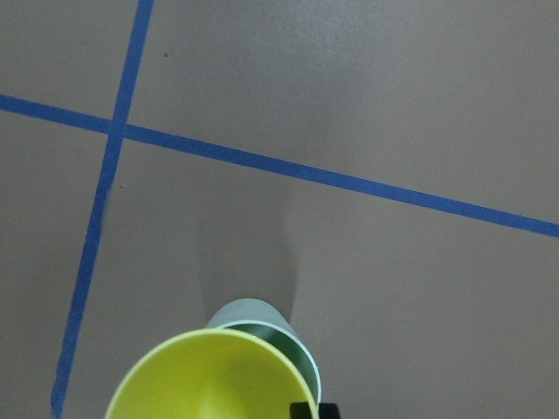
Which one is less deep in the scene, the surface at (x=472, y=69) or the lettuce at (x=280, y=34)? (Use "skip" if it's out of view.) skip
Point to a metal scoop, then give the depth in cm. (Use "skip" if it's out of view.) skip
